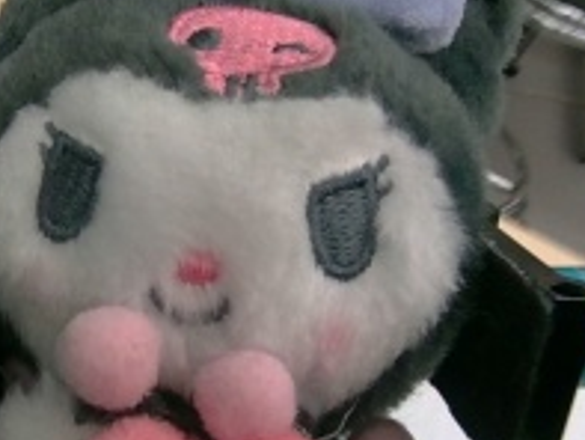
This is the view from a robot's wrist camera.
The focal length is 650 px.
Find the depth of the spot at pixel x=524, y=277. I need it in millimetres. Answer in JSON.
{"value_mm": 89}
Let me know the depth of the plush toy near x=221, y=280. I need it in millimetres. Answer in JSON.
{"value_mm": 71}
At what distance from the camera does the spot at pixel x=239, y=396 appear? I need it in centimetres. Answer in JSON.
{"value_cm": 6.7}
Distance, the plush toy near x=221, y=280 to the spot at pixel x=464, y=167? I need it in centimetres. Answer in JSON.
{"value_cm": 3.5}
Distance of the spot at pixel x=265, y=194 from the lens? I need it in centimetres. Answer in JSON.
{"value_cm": 7.2}
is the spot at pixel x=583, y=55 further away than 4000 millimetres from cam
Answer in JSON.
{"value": false}
